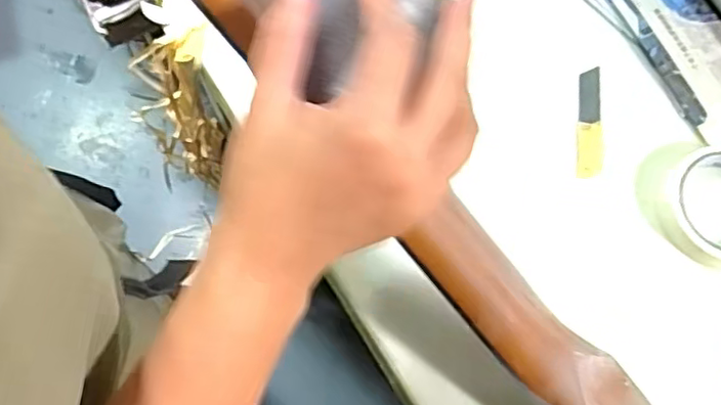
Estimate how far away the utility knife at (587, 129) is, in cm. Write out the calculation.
Edges: (590, 69), (589, 178)
Physical size across the line of sight ≈ 8.7 cm
Size in the image = √((590 - 589)² + (178 - 69)²) = 109 px
Focal length ≈ 630 px
Depth = focal length × physical size / size in the image = 630 × 8.7 / 109 = 50.3 cm
